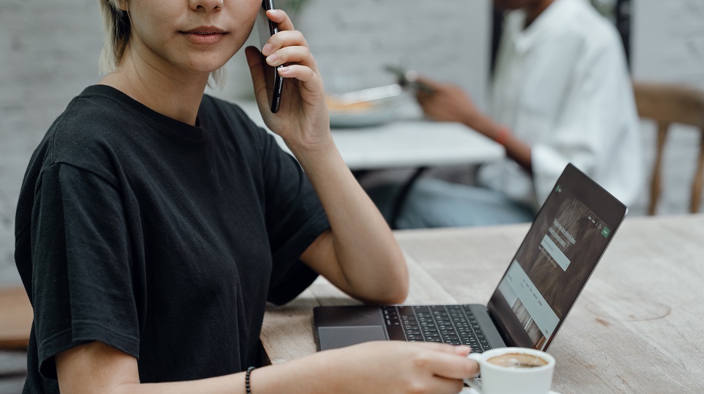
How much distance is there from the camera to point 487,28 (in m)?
3.08

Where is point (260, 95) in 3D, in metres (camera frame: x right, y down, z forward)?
(-0.13, -0.14, 1.03)

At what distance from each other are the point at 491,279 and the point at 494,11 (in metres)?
2.15

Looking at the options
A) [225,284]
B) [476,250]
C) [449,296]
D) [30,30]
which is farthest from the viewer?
[30,30]

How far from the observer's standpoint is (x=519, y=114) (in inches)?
90.4

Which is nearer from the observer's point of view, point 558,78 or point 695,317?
point 695,317

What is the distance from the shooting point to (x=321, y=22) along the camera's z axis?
294 centimetres

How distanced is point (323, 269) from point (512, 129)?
1.41 metres

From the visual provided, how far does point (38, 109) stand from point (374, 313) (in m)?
2.15

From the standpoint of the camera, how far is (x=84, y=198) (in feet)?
2.33

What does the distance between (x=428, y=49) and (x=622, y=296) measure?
6.90 ft

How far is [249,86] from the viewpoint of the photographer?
278 centimetres

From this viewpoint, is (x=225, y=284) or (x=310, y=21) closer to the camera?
(x=225, y=284)

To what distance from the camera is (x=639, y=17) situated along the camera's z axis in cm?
305

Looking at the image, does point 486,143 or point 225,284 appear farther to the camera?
point 486,143

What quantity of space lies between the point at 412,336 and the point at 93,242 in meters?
0.41

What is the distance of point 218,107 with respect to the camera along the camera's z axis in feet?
3.45

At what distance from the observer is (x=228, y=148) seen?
1.01m

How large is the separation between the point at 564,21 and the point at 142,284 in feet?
5.71

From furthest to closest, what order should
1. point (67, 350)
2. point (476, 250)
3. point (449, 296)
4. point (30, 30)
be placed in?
point (30, 30) > point (476, 250) > point (449, 296) > point (67, 350)

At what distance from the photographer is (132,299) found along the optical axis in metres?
0.72

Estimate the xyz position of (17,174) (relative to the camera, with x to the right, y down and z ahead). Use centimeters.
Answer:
(-124, -8, 277)

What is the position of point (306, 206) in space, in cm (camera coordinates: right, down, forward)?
(-7, 1, 109)
